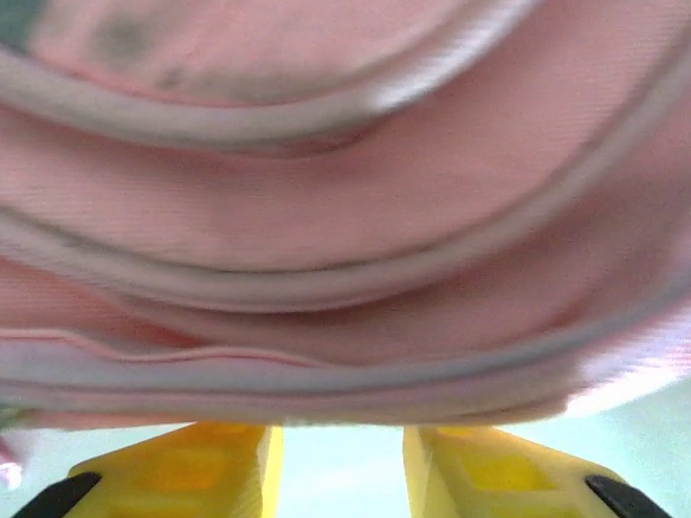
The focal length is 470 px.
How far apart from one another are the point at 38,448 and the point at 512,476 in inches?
7.20

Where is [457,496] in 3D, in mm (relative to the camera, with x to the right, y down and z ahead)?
(15, 31, 60)

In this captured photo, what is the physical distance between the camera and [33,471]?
0.177 meters

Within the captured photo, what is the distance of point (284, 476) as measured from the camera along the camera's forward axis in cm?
16.9

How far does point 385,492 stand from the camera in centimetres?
16.5

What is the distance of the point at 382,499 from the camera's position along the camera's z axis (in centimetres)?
16.5

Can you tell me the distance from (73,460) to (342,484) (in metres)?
0.104

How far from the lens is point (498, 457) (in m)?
0.072

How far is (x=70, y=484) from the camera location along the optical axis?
0.061m

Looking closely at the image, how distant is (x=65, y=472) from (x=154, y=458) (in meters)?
0.142

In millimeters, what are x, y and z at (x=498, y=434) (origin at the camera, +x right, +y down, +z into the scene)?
(26, 30, 78)

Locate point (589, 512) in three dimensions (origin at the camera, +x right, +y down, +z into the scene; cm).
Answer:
(3.0, 3.1, 5.7)

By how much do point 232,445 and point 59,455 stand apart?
0.145 m

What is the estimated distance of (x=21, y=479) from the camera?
0.581 ft

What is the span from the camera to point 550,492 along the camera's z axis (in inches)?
2.40

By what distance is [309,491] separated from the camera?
0.168m

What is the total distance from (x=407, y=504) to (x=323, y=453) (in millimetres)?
35
